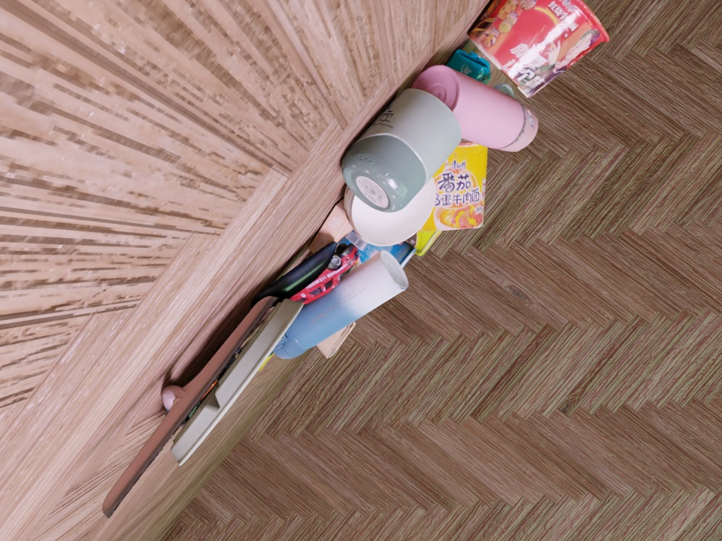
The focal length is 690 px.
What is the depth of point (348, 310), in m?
0.945
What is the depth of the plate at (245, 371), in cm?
79.2
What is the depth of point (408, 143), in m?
0.672
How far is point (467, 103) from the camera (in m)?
0.767
